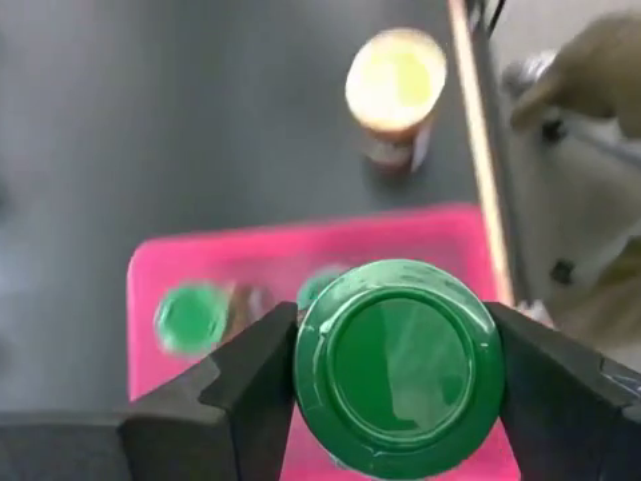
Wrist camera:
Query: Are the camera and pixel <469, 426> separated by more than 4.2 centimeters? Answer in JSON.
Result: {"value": true}
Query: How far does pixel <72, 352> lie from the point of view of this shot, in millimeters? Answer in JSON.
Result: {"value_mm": 396}
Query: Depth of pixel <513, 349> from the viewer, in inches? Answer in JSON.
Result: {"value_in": 3.3}
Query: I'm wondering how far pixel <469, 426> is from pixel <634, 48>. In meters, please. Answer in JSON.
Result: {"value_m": 0.715}
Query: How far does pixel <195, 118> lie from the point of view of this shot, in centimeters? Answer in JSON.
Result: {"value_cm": 41.4}
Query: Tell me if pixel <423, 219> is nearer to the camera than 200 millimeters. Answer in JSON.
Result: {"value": false}
